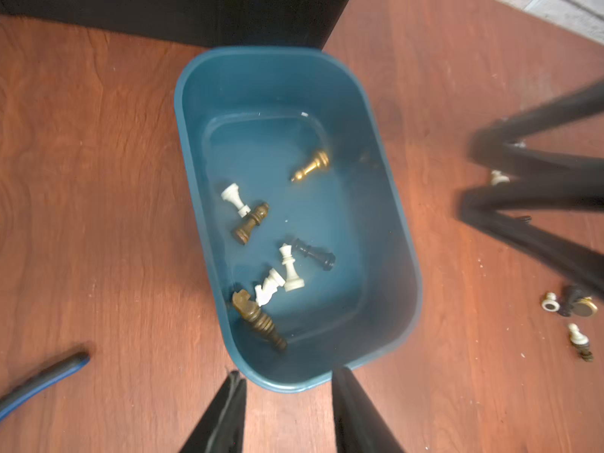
in my own camera frame should I move up or down so I'm pointing straight at the teal plastic tub at [265, 104]
A) up
B) down
A
Test item: indicate whether the teal plastic tub at [265, 104] is located left or right of the gripper.
A) left
B) right
A
the black pawn at [323, 257] less than 8 inches from the end effector fingertips
A) Yes
B) No
A
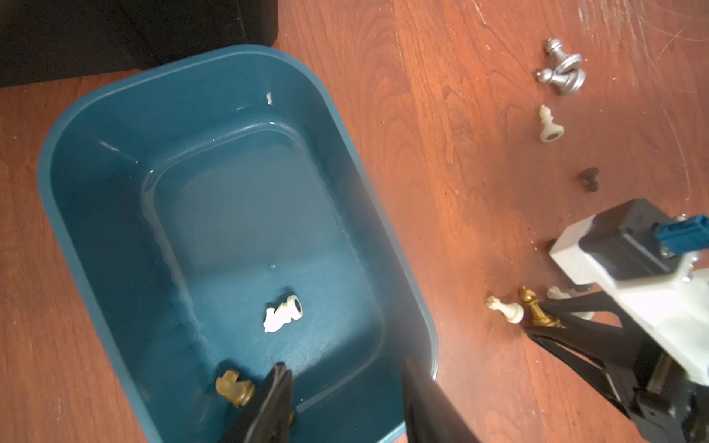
Test item: indicate whether the blue tub at [212, 206] is located left or right of the gripper.
A) left
B) right
A
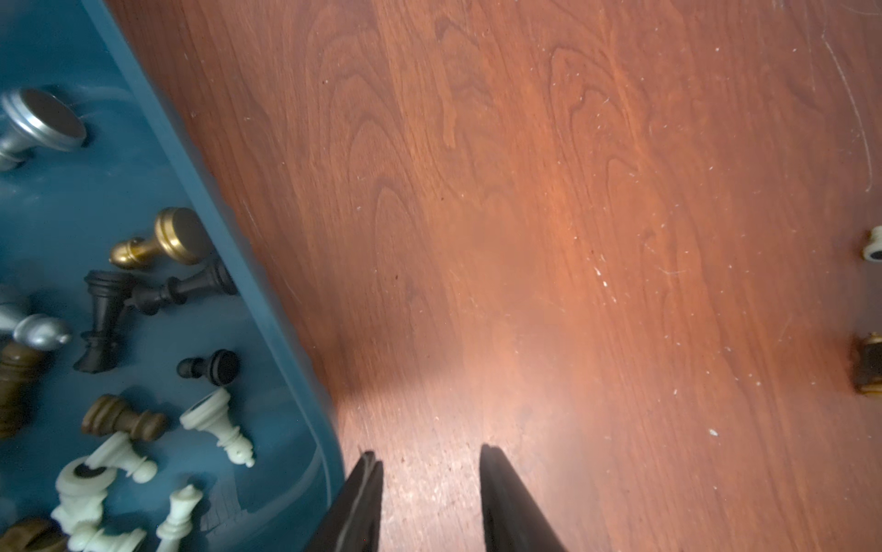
Test item: indicate whether the white pawn at [115, 455] is located left or right of the gripper.
A) right
B) left
B
